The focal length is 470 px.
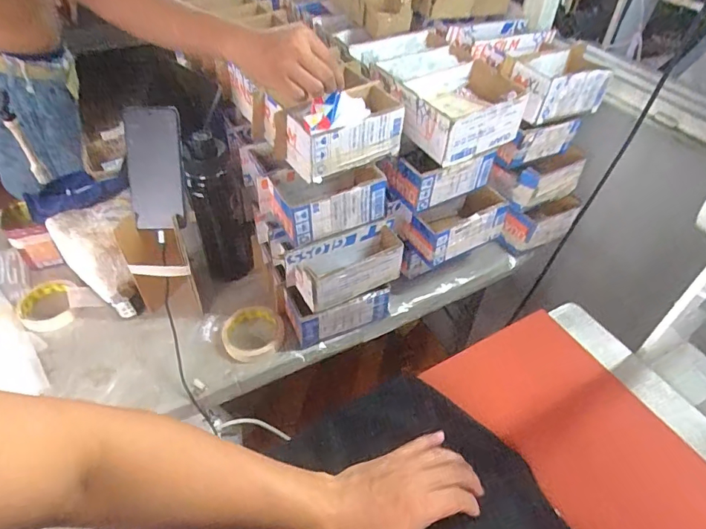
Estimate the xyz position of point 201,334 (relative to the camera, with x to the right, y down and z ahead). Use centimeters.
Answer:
(-25.2, 11.7, 78.0)

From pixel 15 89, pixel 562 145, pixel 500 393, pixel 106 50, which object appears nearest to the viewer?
pixel 500 393

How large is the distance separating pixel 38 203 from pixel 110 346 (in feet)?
0.985

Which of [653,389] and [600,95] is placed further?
[600,95]

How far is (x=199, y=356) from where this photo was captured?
74.7 centimetres

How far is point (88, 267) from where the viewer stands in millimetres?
775

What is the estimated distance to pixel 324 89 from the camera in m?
0.596

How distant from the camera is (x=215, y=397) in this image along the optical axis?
2.319 feet

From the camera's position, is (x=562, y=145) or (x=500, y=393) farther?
(x=562, y=145)

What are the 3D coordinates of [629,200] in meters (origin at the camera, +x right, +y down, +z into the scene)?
(0.515, -0.120, 0.873)

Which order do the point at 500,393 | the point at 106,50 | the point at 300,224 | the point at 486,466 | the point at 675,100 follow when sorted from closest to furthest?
the point at 486,466 < the point at 500,393 < the point at 300,224 < the point at 675,100 < the point at 106,50

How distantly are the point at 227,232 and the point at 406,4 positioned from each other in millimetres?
486

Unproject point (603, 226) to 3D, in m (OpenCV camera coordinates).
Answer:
(0.491, -0.075, 0.923)

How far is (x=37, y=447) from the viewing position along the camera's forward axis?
279mm

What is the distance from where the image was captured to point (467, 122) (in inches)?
26.36

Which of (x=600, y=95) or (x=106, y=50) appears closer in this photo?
(x=600, y=95)

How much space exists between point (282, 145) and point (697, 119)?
0.664 m

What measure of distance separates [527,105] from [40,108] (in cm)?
104.2

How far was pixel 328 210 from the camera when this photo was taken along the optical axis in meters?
0.660

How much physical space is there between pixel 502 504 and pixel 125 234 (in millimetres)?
598

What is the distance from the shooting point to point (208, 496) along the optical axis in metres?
0.354

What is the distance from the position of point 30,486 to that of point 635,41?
1.167m

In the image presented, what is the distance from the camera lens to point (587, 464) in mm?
513
